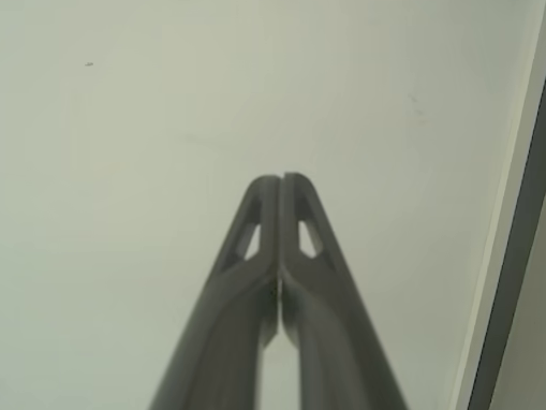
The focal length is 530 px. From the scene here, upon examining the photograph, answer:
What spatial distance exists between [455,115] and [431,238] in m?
0.18

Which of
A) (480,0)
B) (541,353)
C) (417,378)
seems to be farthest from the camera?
(417,378)

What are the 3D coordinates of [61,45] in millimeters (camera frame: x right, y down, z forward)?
(-225, -171, 560)

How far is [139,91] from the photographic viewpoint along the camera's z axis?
0.59 meters

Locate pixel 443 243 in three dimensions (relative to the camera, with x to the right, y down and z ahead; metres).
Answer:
(0.240, 0.053, 0.721)

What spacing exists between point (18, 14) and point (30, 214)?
0.23 metres

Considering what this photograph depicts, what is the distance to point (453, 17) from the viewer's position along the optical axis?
0.59 meters

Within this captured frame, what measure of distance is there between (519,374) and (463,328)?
0.10m

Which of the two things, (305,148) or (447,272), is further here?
(447,272)

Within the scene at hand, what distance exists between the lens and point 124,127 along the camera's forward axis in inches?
23.77

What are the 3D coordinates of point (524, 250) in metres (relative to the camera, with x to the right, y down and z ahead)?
(0.354, 0.065, 0.718)

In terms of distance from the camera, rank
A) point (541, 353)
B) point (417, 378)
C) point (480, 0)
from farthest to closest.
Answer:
point (417, 378), point (541, 353), point (480, 0)

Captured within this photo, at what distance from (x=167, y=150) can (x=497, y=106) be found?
0.41 metres

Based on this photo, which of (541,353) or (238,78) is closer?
(238,78)

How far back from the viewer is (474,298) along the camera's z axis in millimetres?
762

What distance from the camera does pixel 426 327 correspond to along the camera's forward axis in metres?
0.78

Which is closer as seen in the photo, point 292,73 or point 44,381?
point 292,73

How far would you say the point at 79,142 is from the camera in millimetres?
606

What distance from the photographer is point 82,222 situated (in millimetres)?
646

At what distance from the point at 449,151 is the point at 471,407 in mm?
447

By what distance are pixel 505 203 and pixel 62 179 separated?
1.872 feet

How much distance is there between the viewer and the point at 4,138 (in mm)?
595

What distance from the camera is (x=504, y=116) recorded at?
650 millimetres
